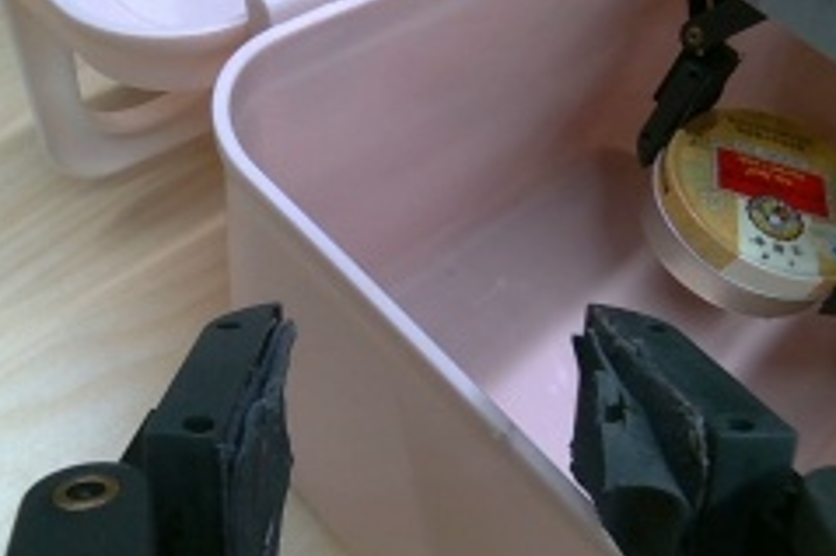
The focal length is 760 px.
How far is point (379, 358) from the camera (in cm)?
13.3
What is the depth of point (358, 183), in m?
0.216
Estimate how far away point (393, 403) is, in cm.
13.9
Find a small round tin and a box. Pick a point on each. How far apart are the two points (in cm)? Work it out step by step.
Small round tin: pixel (760, 218), depth ~ 23.2 cm
Box: pixel (428, 110), depth ~ 21.3 cm
Difference in the image plane ~ 10.7 cm
Depth difference = 23.2 - 21.3 = 1.9 cm
Distance = sqrt(difference in the image plane**2 + depth difference**2) = sqrt(10.7**2 + 1.9**2) = 10.9 cm
